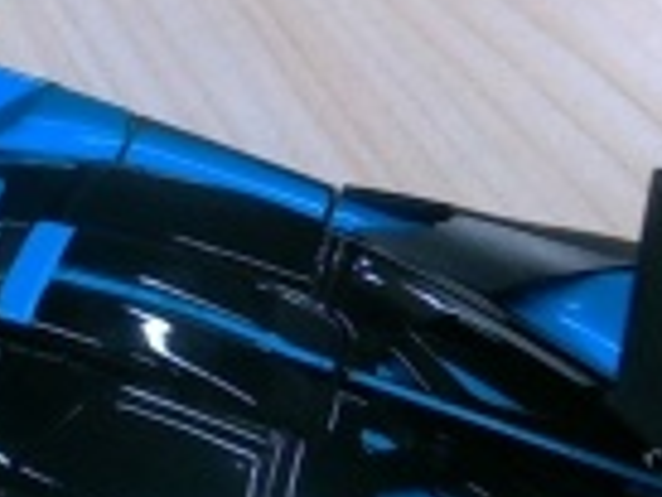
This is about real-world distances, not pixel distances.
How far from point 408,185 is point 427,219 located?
0.04 meters

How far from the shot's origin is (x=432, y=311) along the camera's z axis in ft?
0.33

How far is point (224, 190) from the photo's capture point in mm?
106

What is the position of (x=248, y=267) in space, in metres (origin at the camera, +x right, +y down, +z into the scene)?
(-0.008, 0.002, 0.094)

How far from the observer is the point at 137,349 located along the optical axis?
0.09m

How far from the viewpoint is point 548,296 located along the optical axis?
0.354ft

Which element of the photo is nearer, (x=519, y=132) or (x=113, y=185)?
(x=113, y=185)

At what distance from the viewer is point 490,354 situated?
100 mm

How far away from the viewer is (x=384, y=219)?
0.11 m

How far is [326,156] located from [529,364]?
0.06 m

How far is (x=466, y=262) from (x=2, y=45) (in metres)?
0.09

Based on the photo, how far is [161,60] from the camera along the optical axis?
0.518ft

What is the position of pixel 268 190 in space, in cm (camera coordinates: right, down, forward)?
(-0.7, -0.6, 10.8)

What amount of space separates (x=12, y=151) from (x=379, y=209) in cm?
3.9

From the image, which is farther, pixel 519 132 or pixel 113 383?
pixel 519 132

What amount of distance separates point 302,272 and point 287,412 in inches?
0.59

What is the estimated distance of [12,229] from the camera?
0.304 feet

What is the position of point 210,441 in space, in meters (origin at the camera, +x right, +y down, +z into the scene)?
(-0.010, 0.015, 0.084)

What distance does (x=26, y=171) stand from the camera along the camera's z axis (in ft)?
0.34
